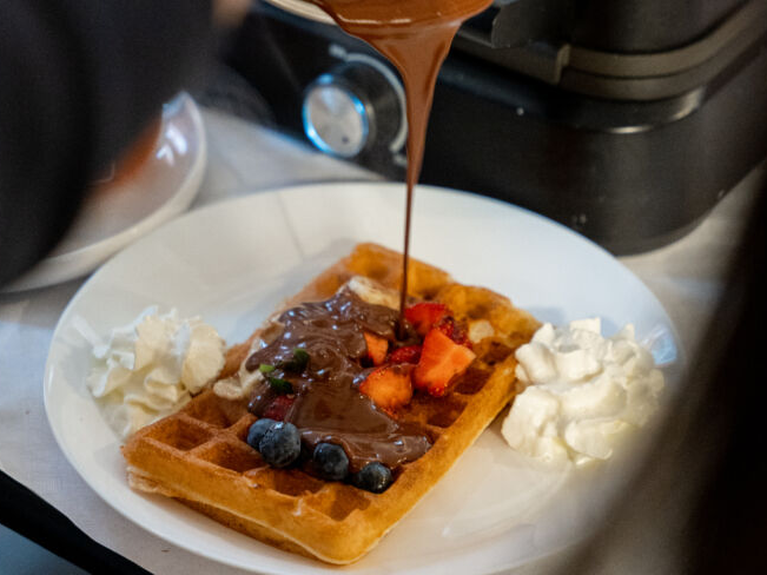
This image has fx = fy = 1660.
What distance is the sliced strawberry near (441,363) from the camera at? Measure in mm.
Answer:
642 mm.
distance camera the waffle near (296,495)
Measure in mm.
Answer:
The camera is 595 mm from the waffle near (296,495).
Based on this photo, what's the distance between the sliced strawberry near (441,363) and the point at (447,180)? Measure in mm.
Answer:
roughly 138 mm
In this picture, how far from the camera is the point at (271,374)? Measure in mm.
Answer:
Roughly 634 mm.
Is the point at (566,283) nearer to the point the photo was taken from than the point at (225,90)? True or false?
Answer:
True.
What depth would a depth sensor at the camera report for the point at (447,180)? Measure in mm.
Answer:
It's roughly 759 mm from the lens.
